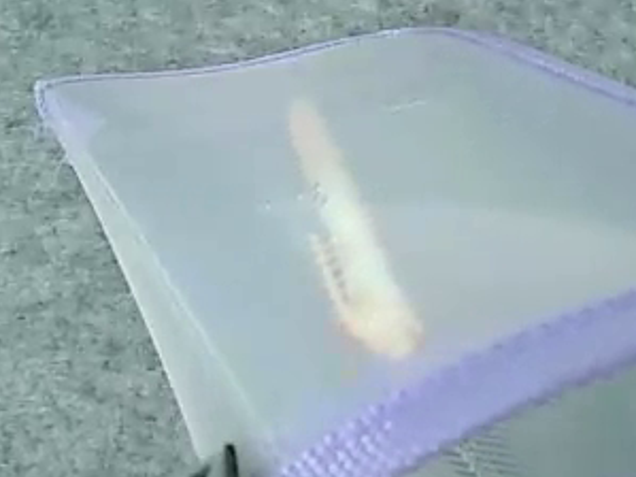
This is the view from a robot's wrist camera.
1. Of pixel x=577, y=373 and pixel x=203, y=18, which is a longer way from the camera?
It would be pixel x=203, y=18.
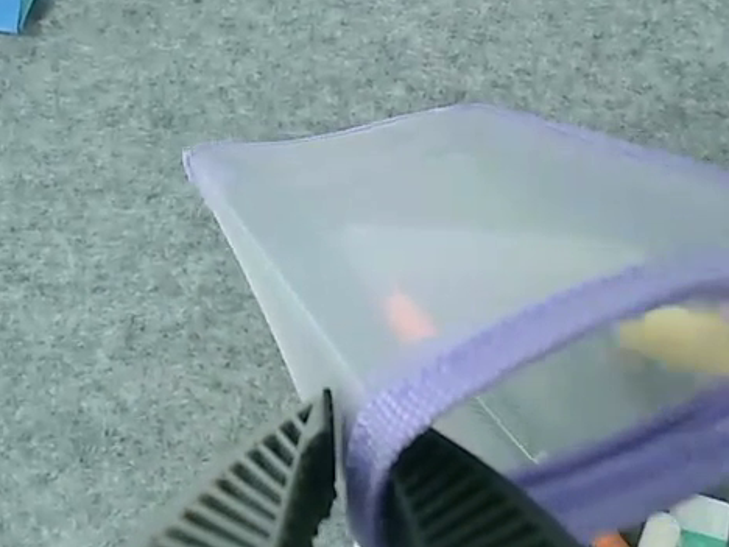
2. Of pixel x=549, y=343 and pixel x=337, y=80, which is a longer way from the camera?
It would be pixel x=337, y=80.
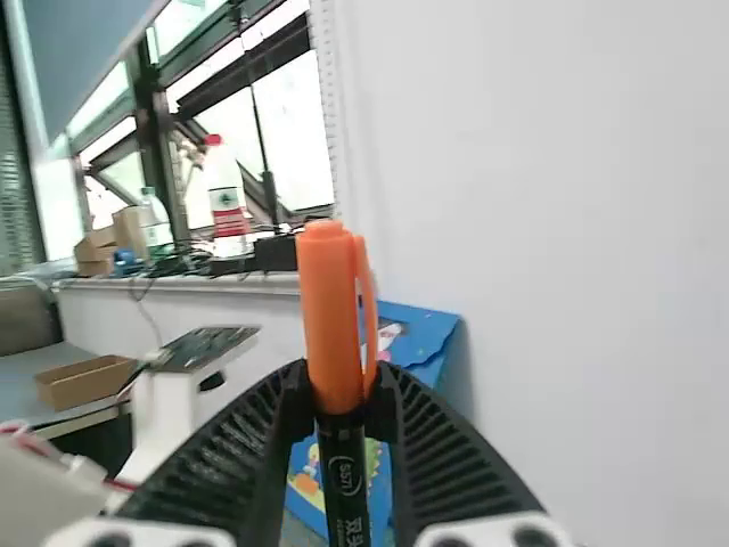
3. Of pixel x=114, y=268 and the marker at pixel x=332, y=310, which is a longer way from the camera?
It would be pixel x=114, y=268.
